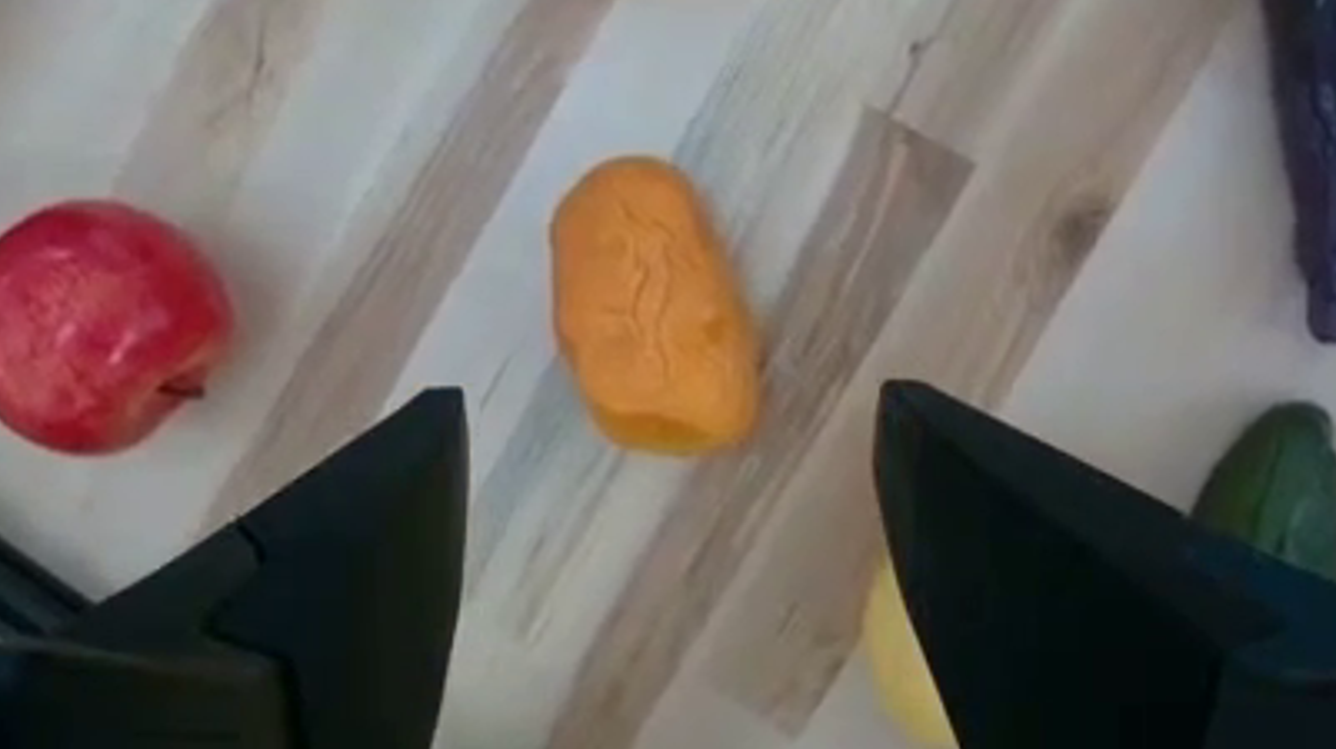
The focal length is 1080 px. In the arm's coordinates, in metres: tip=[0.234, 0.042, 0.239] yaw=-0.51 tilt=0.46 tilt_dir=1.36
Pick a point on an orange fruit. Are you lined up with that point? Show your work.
Orange fruit: at (651, 304)
Spot straight below the gripper: (711, 375)
Gap right in the image ≈ -0.017 m
Gap up in the image ≈ 0.020 m
Image right, in the arm's axes = (cos(yaw), sin(yaw)) = (cos(-0.51), sin(-0.51)) = (0.873, -0.488)
Image up, in the arm's axes = (-sin(yaw), cos(yaw)) = (0.488, 0.873)
Move = gap right × image right + gap up × image up = -0.017 × (0.873, -0.488) + 0.020 × (0.488, 0.873) = (-0.005, 0.026) m
Goal = tip + move = (0.234, 0.042) + (-0.005, 0.026) = (0.229, 0.068) m
Length of the move = √((-0.005)² + 0.026²) = 0.026 m
Lined up (within 0.02 m)? 0.026 ≥ 0.02, so no
